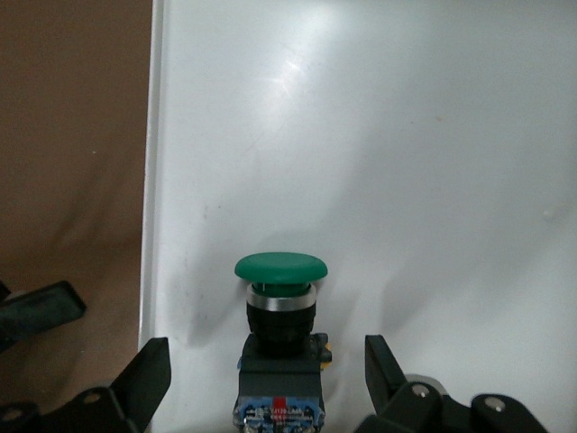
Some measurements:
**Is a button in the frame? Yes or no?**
Yes.

